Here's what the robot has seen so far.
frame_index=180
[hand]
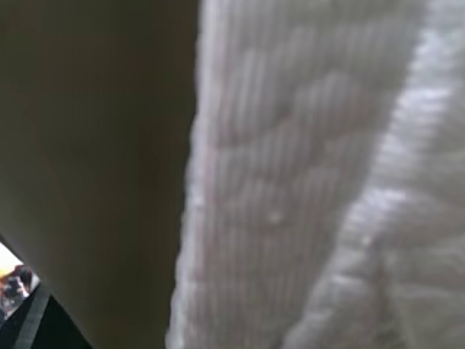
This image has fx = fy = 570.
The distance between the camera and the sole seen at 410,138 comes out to six centimetres.
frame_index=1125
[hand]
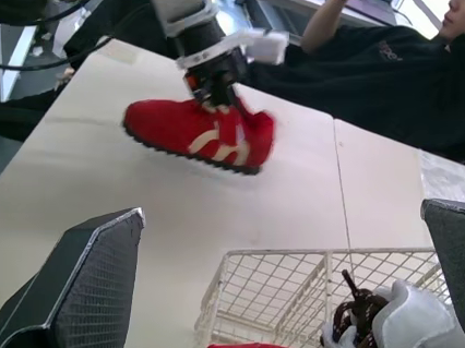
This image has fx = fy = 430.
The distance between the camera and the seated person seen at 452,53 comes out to eighty-eight centimetres.
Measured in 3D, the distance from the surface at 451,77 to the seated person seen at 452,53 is five centimetres.
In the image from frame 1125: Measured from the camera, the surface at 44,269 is seven centimetres away.
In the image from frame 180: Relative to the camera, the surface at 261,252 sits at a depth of seven centimetres.
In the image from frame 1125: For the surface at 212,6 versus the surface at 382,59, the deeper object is the surface at 382,59.
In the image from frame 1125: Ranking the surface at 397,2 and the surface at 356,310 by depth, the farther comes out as the surface at 397,2.
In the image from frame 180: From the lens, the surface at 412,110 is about six centimetres away.
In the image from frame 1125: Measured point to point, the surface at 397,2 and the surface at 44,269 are one hundred sixty centimetres apart.
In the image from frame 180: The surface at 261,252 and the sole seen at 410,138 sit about two centimetres from each other.
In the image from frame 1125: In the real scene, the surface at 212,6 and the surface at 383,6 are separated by one hundred thirteen centimetres, point to point.
